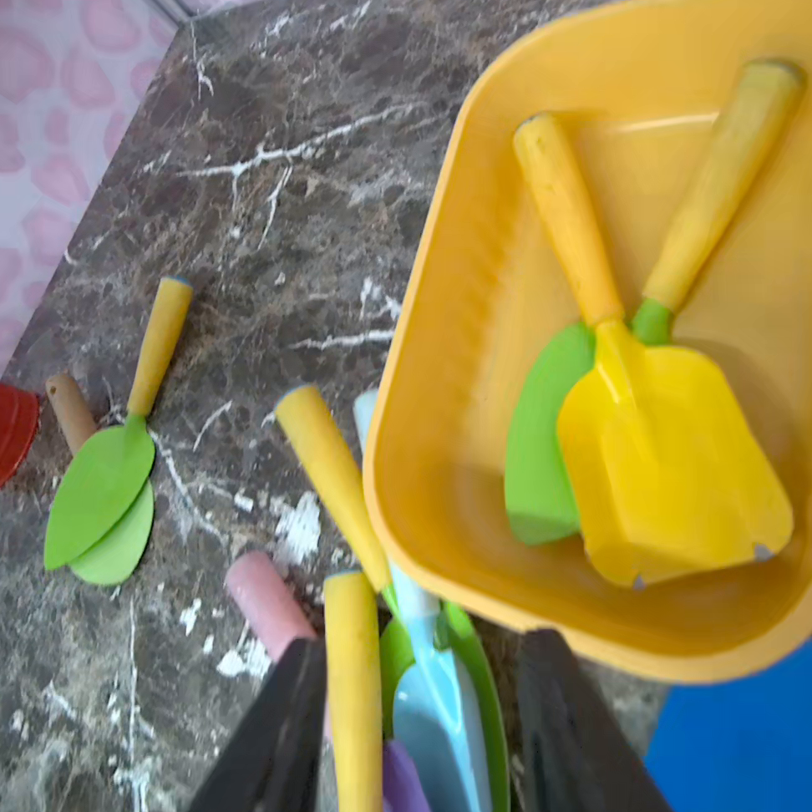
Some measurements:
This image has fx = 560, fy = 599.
### How far is the yellow shovel seen at 682,499 from my fingertips in cm?
About 15.2 cm.

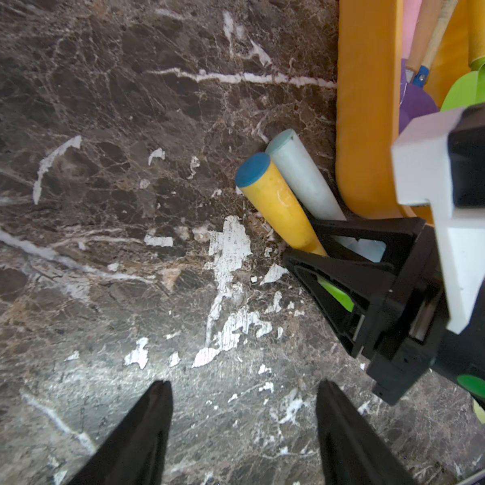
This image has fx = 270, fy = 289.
### How far is the yellow handle seen at 483,27 from my fingertips in cm?
About 31.2 cm.

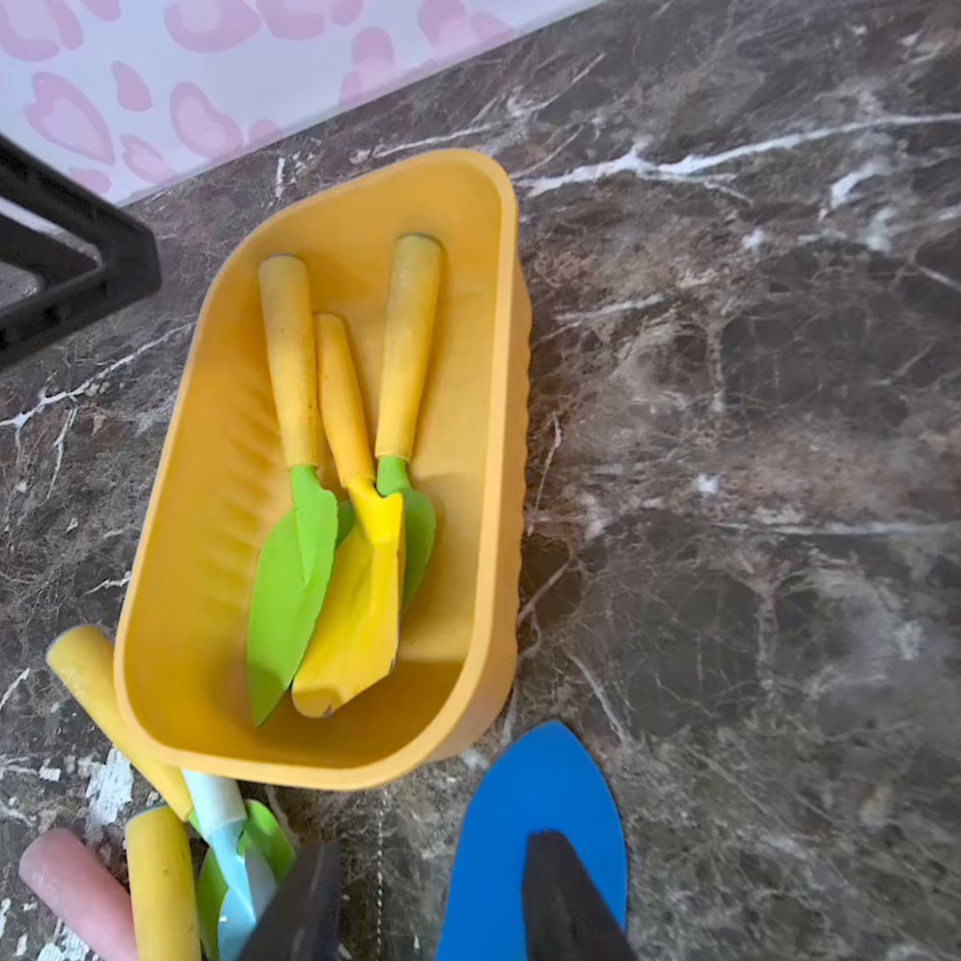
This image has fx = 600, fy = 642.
### How far is the yellow handle seen at 416,260 from my fingertips in cm?
About 25.5 cm.

